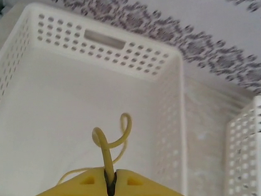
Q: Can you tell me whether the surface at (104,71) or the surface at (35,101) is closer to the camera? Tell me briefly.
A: That's the surface at (35,101).
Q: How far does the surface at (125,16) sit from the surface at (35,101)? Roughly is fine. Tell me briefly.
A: Best guess: 211 mm.
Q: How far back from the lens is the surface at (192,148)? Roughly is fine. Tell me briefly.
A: About 416 mm.
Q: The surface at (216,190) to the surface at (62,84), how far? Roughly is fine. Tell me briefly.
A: approx 291 mm
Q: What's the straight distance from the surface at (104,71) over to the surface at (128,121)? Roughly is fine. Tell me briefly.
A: Straight line: 103 mm.
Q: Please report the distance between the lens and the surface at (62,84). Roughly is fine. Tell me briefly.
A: It's 391 mm away.
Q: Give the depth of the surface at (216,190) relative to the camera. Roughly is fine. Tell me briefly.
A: Close to 389 mm.
